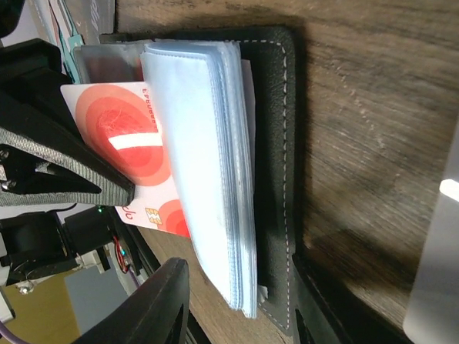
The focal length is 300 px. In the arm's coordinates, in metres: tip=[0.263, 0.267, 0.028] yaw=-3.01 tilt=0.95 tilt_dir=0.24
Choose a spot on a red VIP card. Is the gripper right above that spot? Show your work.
Red VIP card: at (113, 114)
Going straight down, the gripper lands at: (258, 263)
Offset right in the image ~ -0.083 m
Offset up in the image ~ 0.030 m
Image right, in the arm's axes = (cos(yaw), sin(yaw)) = (cos(-3.01), sin(-3.01)) = (-0.991, -0.131)
Image up, in the arm's axes = (-sin(yaw), cos(yaw)) = (0.131, -0.991)
Move = offset right * image right + offset up * image up = -0.083 * (-0.991, -0.131) + 0.030 * (0.131, -0.991) = (0.086, -0.019) m
New position = tip + move = (0.263, 0.267) + (0.086, -0.019) = (0.349, 0.248) m
Distance to move = sqrt(0.086**2 + (-0.019)**2) = 0.088 m
Lined up (within 0.02 m)? 0.088 >= 0.02, so no
